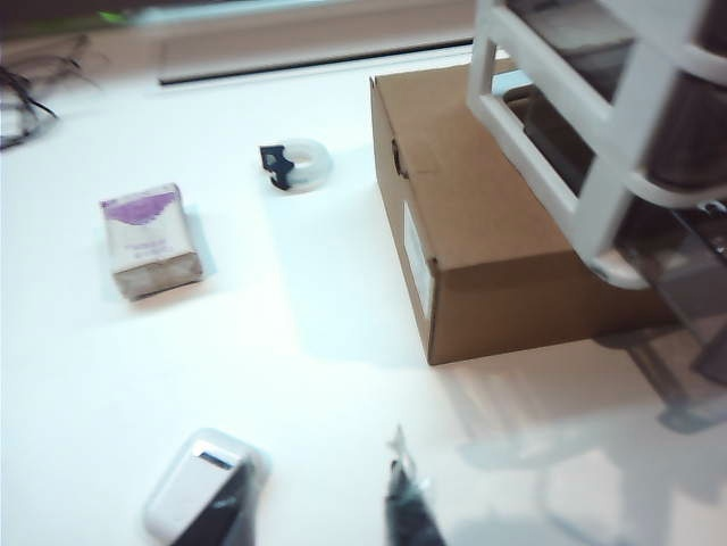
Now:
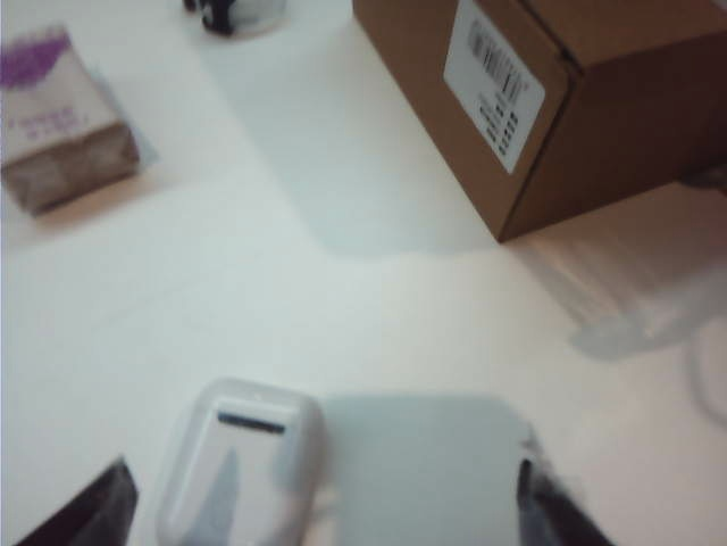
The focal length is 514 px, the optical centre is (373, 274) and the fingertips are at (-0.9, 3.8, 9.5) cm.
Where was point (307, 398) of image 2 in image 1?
[253, 449]
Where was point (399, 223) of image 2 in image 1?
[362, 340]
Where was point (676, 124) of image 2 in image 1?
[556, 302]
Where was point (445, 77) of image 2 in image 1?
[405, 246]
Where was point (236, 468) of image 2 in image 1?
[195, 485]
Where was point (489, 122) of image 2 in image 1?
[418, 283]
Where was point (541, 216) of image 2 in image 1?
[460, 352]
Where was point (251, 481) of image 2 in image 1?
[201, 495]
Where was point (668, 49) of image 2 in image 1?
[511, 261]
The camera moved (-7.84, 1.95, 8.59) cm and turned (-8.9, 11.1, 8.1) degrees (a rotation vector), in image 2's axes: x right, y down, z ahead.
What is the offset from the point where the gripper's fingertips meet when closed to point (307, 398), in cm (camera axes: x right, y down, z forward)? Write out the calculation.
Same point in image 1: (253, 449)
Lens distortion: small
Without the rotation = (253, 449) rotated by (8.9, -11.1, -8.1) degrees = (171, 394)
Shift in x = 171 - 307 = -136 px
Pixels from centre = 171 - 373 = -202 px
Depth = (focal length * move right - pixels from centre * move ahead) / shift = (514 * (-7.84) - (-202) * 8.59) / (-136) = (-4029.76 - (-1735.18)) / (-136) = -2294.58 / (-136) = 16.9 cm
Right of the camera = (x - centre x) * depth / focal length = (307 - 373) * 16.9 / 514 = -2.2 cm
Down from the camera = (y - centre y) * depth / focal length = (398 - 274) * 16.9 / 514 = 4.1 cm
From the fingertips = (right, down, depth) - fingertips = (-2.2, 4.1, 16.9) - (-0.9, 3.8, 9.5) = (-1.3, 0.3, 7.4) cm
Is that point where the fingertips would close? no
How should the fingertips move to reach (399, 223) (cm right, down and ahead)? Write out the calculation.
Same point in image 1: (362, 340)
Lens distortion: small
Without the rotation = (362, 340) rotated by (8.9, -11.1, -8.1) degrees = (265, 268)
Shift in x = 265 - 399 = -134 px
Pixels from centre = 265 - 373 = -108 px
Depth = (focal length * move right - pixels from centre * move ahead) / shift = (514 * (-7.84) - (-108) * 8.59) / (-134) = (-4029.76 - (-927.72)) / (-134) = -3102.04 / (-134) = 23.1 cm
Right of the camera = (x - centre x) * depth / focal length = (399 - 373) * 23.1 / 514 = 1.2 cm
Down from the camera = (y - centre y) * depth / focal length = (223 - 274) * 23.1 / 514 = -2.3 cm
From the fingertips = (right, down, depth) - fingertips = (1.2, -2.3, 23.1) - (-0.9, 3.8, 9.5) = (2.1, -6.1, 13.6) cm
Is that point where the fingertips would close? no
